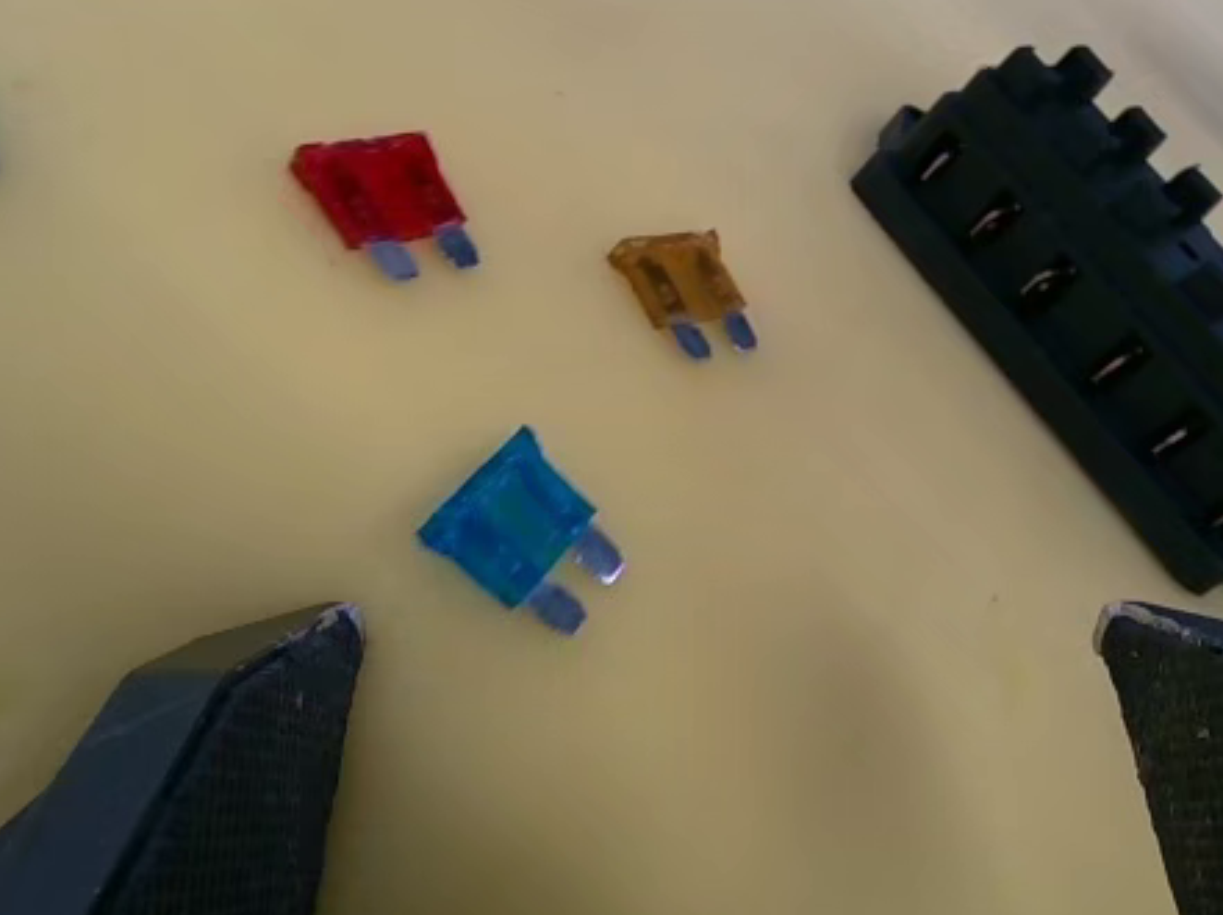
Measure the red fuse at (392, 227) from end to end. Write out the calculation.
True span ≈ 1.8 cm
Endpoints: (352, 140), (415, 276)
Apparent span = √((415 - 352)² + (276 - 140)²) = 150 px
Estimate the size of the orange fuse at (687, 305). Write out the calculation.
True span ≈ 1.8 cm
Endpoints: (657, 236), (709, 356)
Apparent span = √((709 - 657)² + (356 - 236)²) = 131 px
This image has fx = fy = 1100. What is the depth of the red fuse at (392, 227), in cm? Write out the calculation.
Depth = focal length × true span / apparent span = 1100 × 1.8 / 150 = 13.2 cm
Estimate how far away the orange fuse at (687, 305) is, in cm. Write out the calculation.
Depth = focal length × true span / apparent span = 1100 × 1.8 / 131 = 15.1 cm
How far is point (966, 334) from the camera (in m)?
0.20
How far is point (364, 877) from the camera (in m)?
0.09
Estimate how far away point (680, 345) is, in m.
0.15
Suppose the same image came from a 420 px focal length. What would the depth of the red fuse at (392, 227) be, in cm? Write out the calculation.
Depth = focal length × true span / apparent span = 420 × 1.8 / 150 = 5.0 cm
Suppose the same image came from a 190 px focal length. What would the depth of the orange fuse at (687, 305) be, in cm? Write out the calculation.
Depth = focal length × true span / apparent span = 190 × 1.8 / 131 = 2.6 cm
